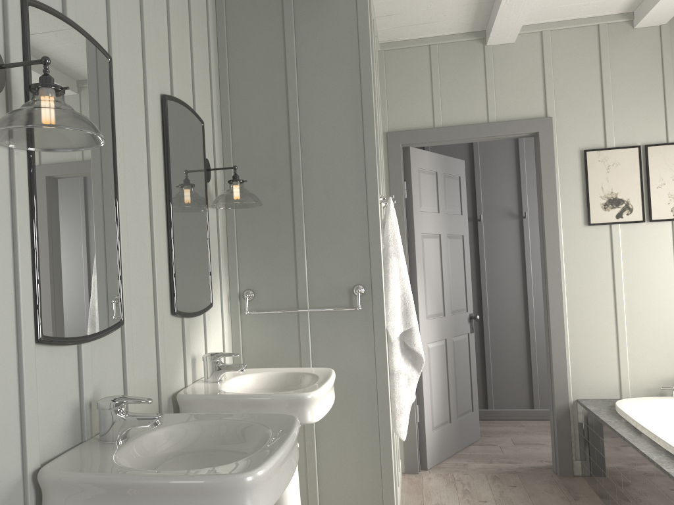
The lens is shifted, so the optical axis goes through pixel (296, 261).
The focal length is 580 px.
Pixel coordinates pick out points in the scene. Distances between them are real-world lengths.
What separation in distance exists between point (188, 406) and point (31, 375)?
83cm

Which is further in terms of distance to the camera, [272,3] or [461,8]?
[461,8]

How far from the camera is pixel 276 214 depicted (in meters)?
2.86

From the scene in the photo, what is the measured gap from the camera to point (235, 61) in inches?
115

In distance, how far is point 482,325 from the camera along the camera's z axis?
193 inches

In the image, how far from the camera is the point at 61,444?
1.47 metres

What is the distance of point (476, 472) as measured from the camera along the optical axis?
3673 mm

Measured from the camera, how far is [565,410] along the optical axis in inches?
139

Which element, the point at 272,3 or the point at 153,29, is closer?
the point at 153,29

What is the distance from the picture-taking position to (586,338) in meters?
3.54

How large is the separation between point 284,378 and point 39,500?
1.29 m

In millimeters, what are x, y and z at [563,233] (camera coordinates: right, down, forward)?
(1635, -175, 3565)

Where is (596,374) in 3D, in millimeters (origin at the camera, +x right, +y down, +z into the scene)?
(1815, 684, 3524)

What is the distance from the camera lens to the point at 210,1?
2799 millimetres

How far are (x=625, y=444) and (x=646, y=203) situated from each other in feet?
4.97

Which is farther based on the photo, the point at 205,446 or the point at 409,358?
the point at 409,358

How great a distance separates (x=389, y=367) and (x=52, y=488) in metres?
1.99

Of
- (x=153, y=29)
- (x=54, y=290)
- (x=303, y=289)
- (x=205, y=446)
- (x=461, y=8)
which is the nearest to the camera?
(x=54, y=290)

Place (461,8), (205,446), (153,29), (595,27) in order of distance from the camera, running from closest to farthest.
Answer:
(205,446), (153,29), (461,8), (595,27)

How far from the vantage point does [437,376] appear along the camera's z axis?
391 cm

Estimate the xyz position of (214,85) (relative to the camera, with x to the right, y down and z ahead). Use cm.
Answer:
(-39, -85, 280)

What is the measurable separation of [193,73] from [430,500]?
2583mm

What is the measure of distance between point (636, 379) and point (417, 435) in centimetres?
135
